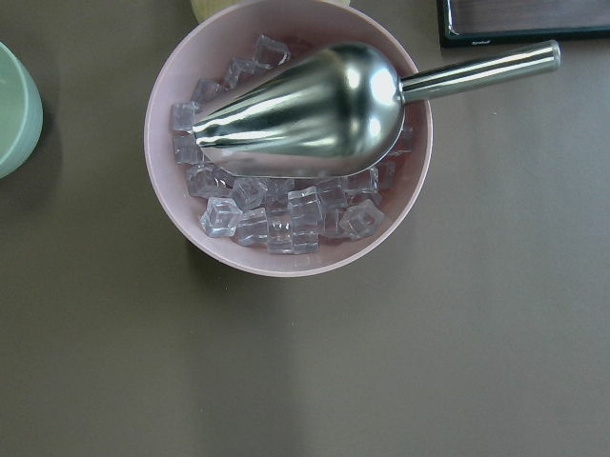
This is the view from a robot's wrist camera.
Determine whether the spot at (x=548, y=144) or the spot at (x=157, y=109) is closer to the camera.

spot at (x=157, y=109)

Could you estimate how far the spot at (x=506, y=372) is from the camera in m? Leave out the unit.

0.384

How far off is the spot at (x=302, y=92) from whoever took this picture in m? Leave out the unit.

0.294

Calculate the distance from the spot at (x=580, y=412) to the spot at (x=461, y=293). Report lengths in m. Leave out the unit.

0.143

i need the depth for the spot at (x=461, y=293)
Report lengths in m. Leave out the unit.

0.391

